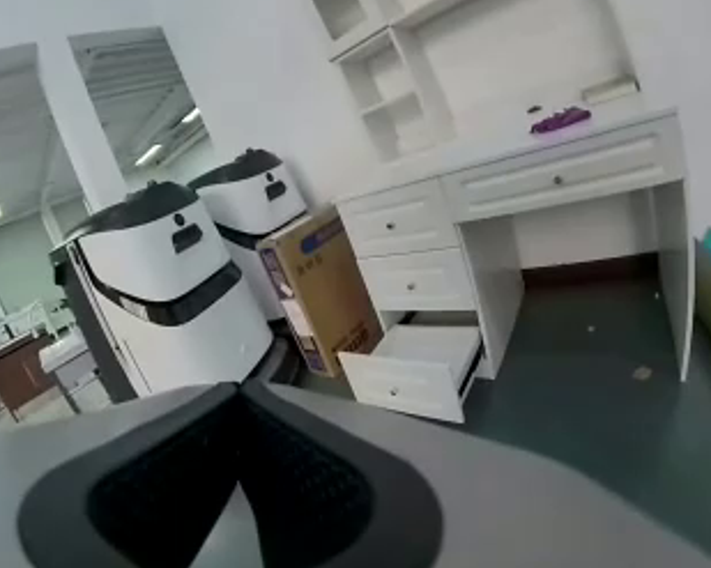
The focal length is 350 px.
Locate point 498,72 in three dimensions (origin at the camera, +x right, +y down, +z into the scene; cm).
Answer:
(59.0, -76.9, 119.8)

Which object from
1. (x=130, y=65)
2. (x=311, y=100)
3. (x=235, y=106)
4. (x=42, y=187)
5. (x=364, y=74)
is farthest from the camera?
(x=42, y=187)

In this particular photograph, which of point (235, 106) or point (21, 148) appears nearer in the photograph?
point (235, 106)

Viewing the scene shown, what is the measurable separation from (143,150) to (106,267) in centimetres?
490.7

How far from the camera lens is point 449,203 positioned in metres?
0.980

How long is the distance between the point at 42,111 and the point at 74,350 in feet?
8.478

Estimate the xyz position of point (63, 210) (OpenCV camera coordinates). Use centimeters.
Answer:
(-468.0, -104.9, 423.8)

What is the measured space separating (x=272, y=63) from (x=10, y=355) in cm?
351.5

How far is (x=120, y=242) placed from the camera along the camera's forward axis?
0.978 m

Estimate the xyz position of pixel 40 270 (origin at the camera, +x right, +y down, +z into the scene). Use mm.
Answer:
(-5225, -3, 4336)

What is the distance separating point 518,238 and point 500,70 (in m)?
0.704

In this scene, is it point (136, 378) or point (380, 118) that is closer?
point (136, 378)

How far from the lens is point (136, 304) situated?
1024mm

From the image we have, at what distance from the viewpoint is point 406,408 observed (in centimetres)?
111.9

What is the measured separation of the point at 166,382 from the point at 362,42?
1464 mm

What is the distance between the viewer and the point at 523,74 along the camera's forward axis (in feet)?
3.807

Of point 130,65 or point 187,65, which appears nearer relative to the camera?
point 187,65

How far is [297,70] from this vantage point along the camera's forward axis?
1.552 m

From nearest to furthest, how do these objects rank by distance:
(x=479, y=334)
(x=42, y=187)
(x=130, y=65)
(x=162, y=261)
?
1. (x=162, y=261)
2. (x=479, y=334)
3. (x=130, y=65)
4. (x=42, y=187)

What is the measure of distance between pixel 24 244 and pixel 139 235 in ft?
18.585

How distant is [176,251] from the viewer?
3.611 ft

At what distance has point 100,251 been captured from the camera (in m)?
0.977

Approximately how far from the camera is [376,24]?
1066 millimetres
